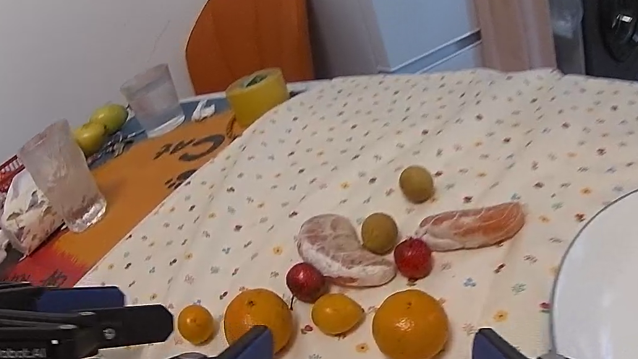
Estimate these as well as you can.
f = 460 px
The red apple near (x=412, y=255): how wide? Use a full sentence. In reality, the red apple near (x=412, y=255) is 0.023 meters wide.
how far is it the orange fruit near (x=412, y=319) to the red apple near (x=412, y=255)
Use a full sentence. The direct distance between the orange fruit near (x=412, y=319) and the red apple near (x=412, y=255) works out to 0.063 meters.
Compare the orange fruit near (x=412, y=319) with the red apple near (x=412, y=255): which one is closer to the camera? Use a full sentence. Comparing how far the orange fruit near (x=412, y=319) and the red apple near (x=412, y=255) are from the camera, the nearer is the orange fruit.
